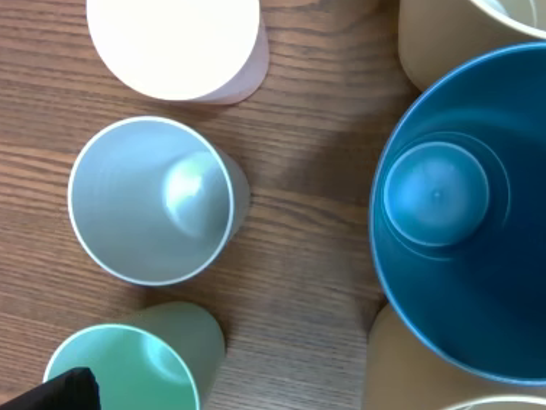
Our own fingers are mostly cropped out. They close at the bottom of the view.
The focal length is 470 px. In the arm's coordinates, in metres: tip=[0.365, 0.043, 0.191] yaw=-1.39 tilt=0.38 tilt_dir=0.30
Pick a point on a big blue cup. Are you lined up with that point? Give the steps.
Big blue cup: pixel (545, 200)
Spot straight below the gripper: (347, 255)
Gap right in the picture: about 0.092 m
Gap up in the picture: about 0.037 m
Picture right, in the arm's axes = (cos(yaw), sin(yaw)) = (cos(-1.39), sin(-1.39)) = (0.180, -0.984)
Picture up, in the arm's axes = (-sin(yaw), cos(yaw)) = (0.984, 0.180)
Move = gap right * picture right + gap up * picture up = 0.092 * (0.180, -0.984) + 0.037 * (0.984, 0.180) = (0.053, -0.084) m
New position = tip + move = (0.365, 0.043) + (0.053, -0.084) = (0.418, -0.041) m
Length of the move = sqrt(0.053^2 + (-0.084)^2) = 0.099 m
Lined up (within 0.02 m)? 0.099 >= 0.02, so no
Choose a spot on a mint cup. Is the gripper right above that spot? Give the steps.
Mint cup: pixel (152, 355)
Spot straight below the gripper: (347, 255)
Gap right in the picture: about -0.125 m
Gap up in the picture: about -0.068 m
Picture right, in the arm's axes = (cos(yaw), sin(yaw)) = (cos(-1.39), sin(-1.39)) = (0.180, -0.984)
Picture up, in the arm's axes = (-sin(yaw), cos(yaw)) = (0.984, 0.180)
Move = gap right * picture right + gap up * picture up = -0.125 * (0.180, -0.984) + (-0.068) * (0.984, 0.180) = (-0.089, 0.111) m
New position = tip + move = (0.365, 0.043) + (-0.089, 0.111) = (0.276, 0.154) m
Length of the move = sqrt((-0.089)^2 + 0.111^2) = 0.142 m
Lined up (within 0.02 m)? 0.142 >= 0.02, so no
